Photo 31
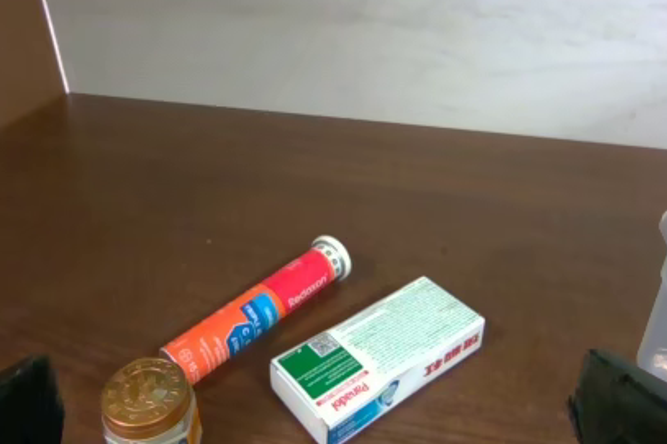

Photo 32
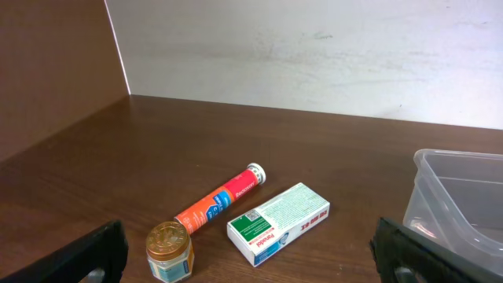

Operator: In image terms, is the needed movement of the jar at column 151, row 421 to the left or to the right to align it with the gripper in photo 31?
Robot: Right.
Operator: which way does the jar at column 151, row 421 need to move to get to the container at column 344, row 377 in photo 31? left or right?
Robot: Right.
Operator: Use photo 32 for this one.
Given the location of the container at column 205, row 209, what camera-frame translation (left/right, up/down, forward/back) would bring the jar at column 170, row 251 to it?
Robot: 1.8 centimeters to the right; 1.8 centimeters up; 8.0 centimeters forward.
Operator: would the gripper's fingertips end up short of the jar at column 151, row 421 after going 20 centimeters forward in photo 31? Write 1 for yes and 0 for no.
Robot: 0
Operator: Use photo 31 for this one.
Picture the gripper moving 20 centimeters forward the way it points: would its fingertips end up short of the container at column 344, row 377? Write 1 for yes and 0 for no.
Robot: 0
